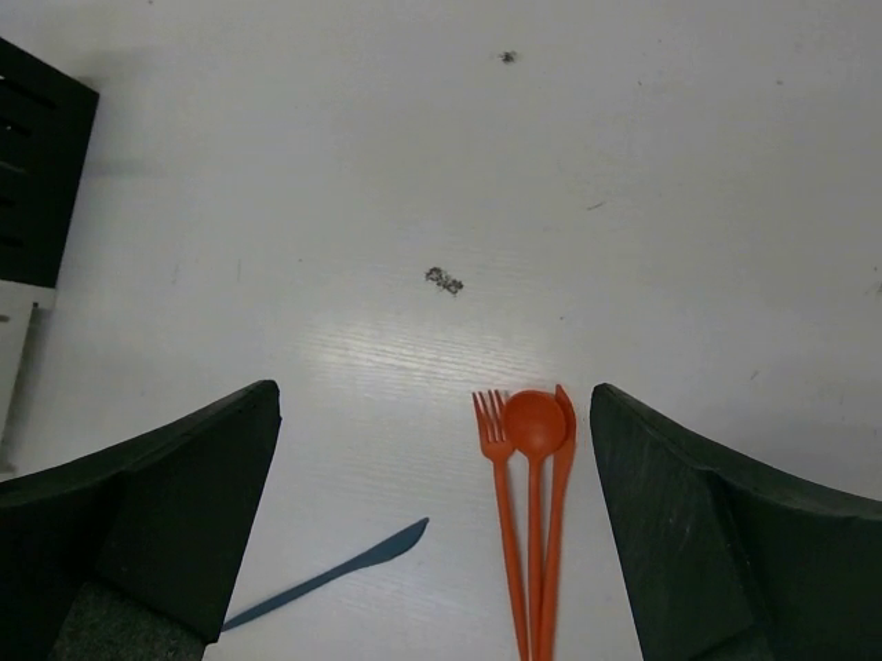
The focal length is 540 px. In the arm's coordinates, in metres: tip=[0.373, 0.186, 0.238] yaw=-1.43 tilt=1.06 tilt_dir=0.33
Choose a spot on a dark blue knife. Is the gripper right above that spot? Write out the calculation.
Dark blue knife: at (403, 540)
Going straight down, the gripper lands at: (548, 405)
Gap right in the image ≈ -0.104 m
Gap up in the image ≈ -0.093 m
Image right, in the arm's axes = (cos(yaw), sin(yaw)) = (cos(-1.43), sin(-1.43)) = (0.140, -0.990)
Image up, in the arm's axes = (-sin(yaw), cos(yaw)) = (0.990, 0.140)
Move = gap right · image right + gap up · image up = -0.104 · (0.140, -0.990) + (-0.093) · (0.990, 0.140) = (-0.107, 0.090) m
Goal = tip + move = (0.373, 0.186) + (-0.107, 0.090) = (0.266, 0.276) m
Distance to move = √((-0.107)² + 0.090²) = 0.140 m
Lined up (within 0.02 m)? 0.140 ≥ 0.02, so no
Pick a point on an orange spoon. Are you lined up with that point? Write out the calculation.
Orange spoon: at (534, 423)
Going straight down, the gripper lands at: (548, 405)
Gap right in the image ≈ -0.010 m
Gap up in the image ≈ -0.012 m
Image right, in the arm's axes = (cos(yaw), sin(yaw)) = (cos(-1.43), sin(-1.43)) = (0.140, -0.990)
Image up, in the arm's axes = (-sin(yaw), cos(yaw)) = (0.990, 0.140)
Move = gap right · image right + gap up · image up = -0.010 · (0.140, -0.990) + (-0.012) · (0.990, 0.140) = (-0.013, 0.008) m
Goal = tip + move = (0.373, 0.186) + (-0.013, 0.008) = (0.360, 0.194) m
Distance to move = √((-0.013)² + 0.008²) = 0.015 m
Lined up (within 0.02 m)? 0.015 < 0.02, so yes
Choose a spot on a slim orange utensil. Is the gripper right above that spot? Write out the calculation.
Slim orange utensil: at (498, 448)
Going straight down, the gripper lands at: (548, 405)
Gap right in the image ≈ -0.035 m
Gap up in the image ≈ -0.028 m
Image right, in the arm's axes = (cos(yaw), sin(yaw)) = (cos(-1.43), sin(-1.43)) = (0.140, -0.990)
Image up, in the arm's axes = (-sin(yaw), cos(yaw)) = (0.990, 0.140)
Move = gap right · image right + gap up · image up = -0.035 · (0.140, -0.990) + (-0.028) · (0.990, 0.140) = (-0.033, 0.031) m
Goal = tip + move = (0.373, 0.186) + (-0.033, 0.031) = (0.340, 0.217) m
Distance to move = √((-0.033)² + 0.031²) = 0.045 m
Lined up (within 0.02 m)? 0.045 ≥ 0.02, so no
